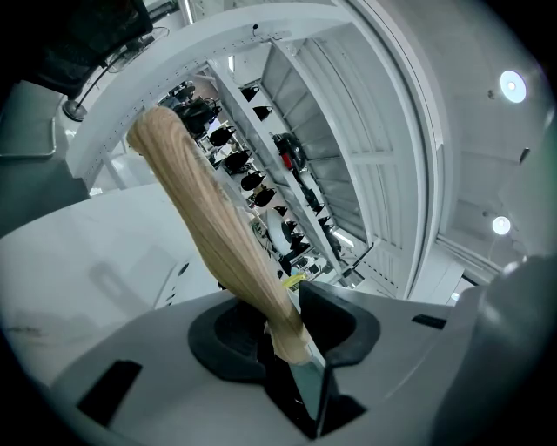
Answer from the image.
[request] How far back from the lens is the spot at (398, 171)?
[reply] roughly 1.30 m
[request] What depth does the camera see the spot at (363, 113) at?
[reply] roughly 1.26 m
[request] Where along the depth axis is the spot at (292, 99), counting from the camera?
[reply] roughly 0.81 m
